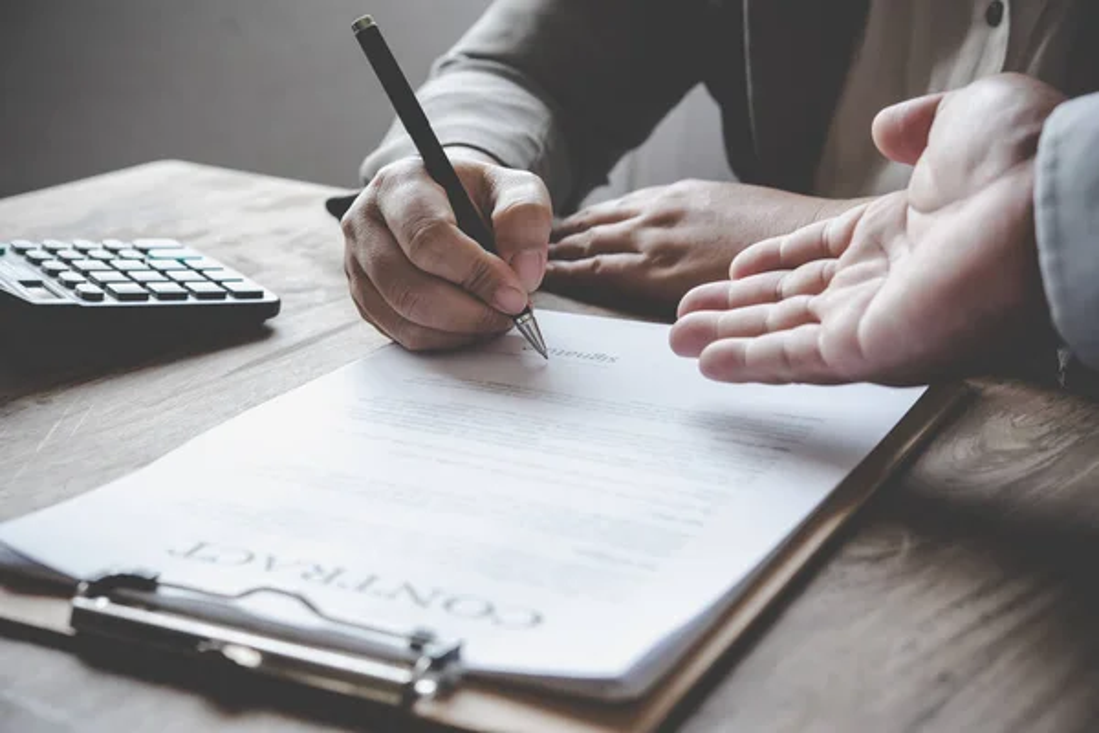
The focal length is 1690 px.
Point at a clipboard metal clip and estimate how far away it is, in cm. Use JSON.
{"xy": [264, 638], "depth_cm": 44.3}
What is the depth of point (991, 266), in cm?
49.7
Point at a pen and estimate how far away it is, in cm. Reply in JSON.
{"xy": [433, 154], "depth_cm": 63.7}
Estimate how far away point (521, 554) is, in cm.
46.7
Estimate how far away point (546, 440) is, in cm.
53.0
